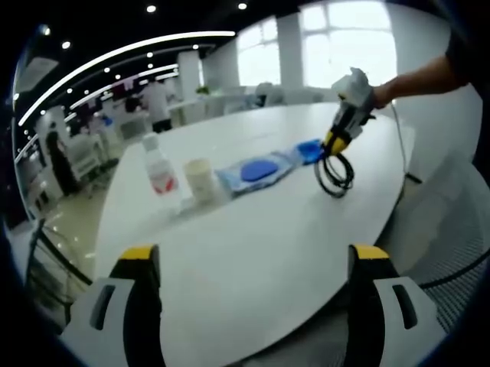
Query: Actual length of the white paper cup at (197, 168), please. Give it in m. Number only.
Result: 0.096
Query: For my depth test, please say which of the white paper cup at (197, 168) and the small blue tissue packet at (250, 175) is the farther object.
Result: small blue tissue packet
